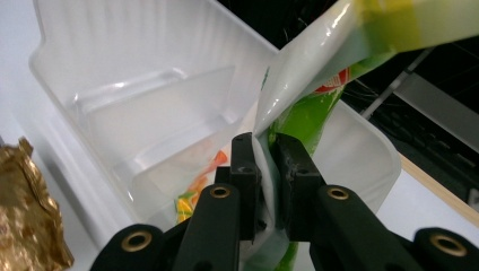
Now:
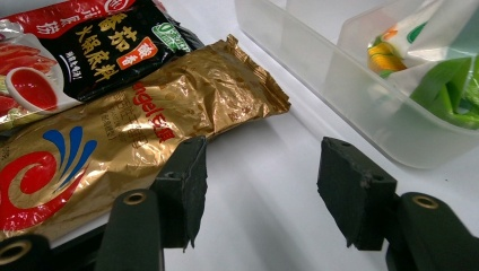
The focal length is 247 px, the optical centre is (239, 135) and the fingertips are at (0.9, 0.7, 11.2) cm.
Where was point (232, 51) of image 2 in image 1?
[21, 163]
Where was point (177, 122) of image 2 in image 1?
out of view
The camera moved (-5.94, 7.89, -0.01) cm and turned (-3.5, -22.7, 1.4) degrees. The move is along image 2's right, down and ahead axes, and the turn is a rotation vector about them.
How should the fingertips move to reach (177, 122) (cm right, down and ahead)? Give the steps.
Match in image 1: out of view, so can't triangulate
Depth ≈ 14.9 cm
Right of the camera = (x - centre x) · depth / focal length = (177 - 239) · 14.9 / 247 = -3.7 cm
Down from the camera = (y - centre y) · depth / focal length = (122 - 135) · 14.9 / 247 = -0.8 cm
From the fingertips = (right, down, depth) - fingertips = (-3.7, -0.8, 14.9) - (0.9, 0.7, 11.2) = (-4.6, -1.5, 3.7) cm
Between the fingers? no
